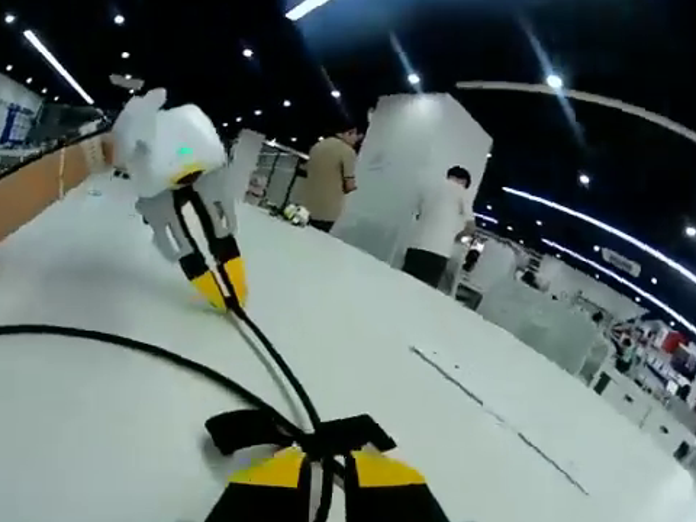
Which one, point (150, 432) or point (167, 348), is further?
point (167, 348)

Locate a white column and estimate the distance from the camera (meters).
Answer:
(429, 139), 2.841 meters

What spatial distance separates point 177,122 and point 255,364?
0.619 feet

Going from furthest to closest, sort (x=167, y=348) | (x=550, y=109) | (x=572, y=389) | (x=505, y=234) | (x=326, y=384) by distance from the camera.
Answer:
(x=505, y=234)
(x=550, y=109)
(x=572, y=389)
(x=326, y=384)
(x=167, y=348)

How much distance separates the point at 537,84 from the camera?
1961 mm

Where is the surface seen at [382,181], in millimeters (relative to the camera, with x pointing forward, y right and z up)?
(3190, 369, 851)

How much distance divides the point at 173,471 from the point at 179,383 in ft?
0.227

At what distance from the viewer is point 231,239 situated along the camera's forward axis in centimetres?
26.1

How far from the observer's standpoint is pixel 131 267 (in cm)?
29.1

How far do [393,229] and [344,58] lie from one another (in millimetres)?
2399

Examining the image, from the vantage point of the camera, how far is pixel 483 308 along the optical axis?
3.406 ft

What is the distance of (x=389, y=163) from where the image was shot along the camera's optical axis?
316.4cm

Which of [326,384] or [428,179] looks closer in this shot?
[326,384]

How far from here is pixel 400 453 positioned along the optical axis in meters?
0.173

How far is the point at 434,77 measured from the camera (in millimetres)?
3112

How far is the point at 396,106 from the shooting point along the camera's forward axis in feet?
10.514

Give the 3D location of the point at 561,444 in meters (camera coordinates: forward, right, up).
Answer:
(0.248, 0.264, -0.202)

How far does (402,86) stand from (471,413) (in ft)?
13.892

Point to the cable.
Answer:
(270, 350)
